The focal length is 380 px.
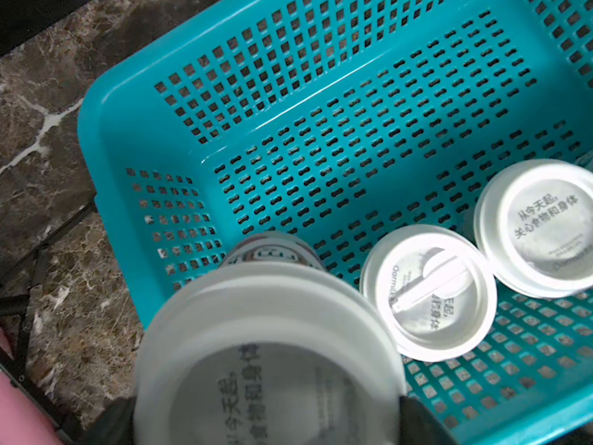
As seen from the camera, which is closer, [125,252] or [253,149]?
[125,252]

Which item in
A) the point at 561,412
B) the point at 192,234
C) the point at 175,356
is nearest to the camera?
the point at 175,356

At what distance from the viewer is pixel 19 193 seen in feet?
1.06

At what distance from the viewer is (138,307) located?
202mm

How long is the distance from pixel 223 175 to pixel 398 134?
141 mm

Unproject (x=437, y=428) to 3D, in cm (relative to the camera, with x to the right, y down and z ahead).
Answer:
(2.9, 4.0, 8.5)

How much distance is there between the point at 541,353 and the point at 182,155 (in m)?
0.25

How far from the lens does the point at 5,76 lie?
0.34 metres

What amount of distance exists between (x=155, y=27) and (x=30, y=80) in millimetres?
129

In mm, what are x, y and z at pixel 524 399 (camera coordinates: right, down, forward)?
(102, 74, 183)

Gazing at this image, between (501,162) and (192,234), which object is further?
(501,162)

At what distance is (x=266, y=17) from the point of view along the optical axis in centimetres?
21.7

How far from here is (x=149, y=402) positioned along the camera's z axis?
8.5 centimetres

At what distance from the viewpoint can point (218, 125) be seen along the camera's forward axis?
28.3 centimetres

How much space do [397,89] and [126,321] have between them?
279mm

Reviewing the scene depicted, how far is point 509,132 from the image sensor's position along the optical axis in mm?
291

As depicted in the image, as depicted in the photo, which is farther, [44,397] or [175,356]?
[44,397]

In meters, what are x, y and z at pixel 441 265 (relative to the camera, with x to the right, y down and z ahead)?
(0.079, 0.022, 0.218)

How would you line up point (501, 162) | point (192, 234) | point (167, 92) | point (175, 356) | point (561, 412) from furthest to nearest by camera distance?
point (501, 162) → point (192, 234) → point (167, 92) → point (561, 412) → point (175, 356)

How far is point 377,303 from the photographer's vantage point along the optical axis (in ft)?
0.70

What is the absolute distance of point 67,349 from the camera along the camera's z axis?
12.15 inches

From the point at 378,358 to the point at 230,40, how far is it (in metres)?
0.21

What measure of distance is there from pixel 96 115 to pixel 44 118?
0.17 meters
